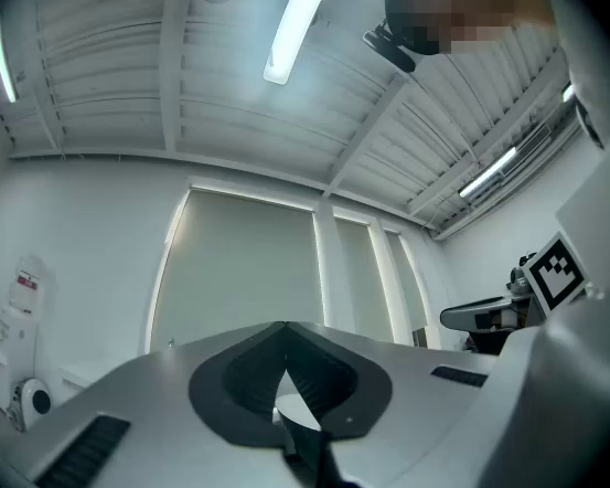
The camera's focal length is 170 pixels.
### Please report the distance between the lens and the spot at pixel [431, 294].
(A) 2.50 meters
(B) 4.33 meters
A

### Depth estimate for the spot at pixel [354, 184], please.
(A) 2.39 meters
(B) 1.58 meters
A

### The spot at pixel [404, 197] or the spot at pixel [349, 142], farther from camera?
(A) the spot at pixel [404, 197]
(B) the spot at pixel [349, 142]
A

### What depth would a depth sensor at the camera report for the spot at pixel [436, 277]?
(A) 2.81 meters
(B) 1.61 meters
A

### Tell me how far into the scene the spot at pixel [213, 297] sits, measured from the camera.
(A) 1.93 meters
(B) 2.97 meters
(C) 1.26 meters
C

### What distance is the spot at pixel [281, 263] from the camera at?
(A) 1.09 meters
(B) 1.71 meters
B

